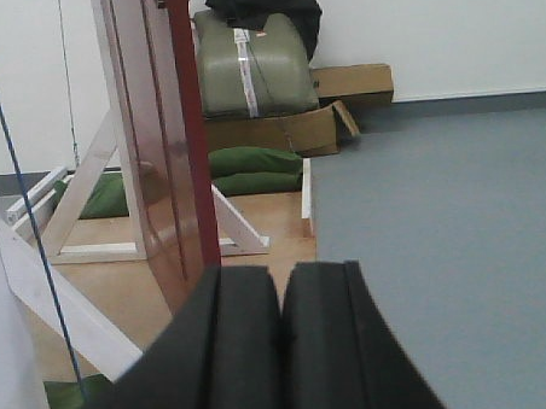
[INFO] farther target (the brown door @ (155, 132), the spot at pixel (289, 246)): spot at pixel (289, 246)
[INFO] camera range to the spot at pixel (384, 153) (feet): 9.8
[INFO] camera range to the spot at pixel (282, 403) (feet): 0.3
[INFO] camera range to the spot at pixel (400, 279) (feet): 6.3
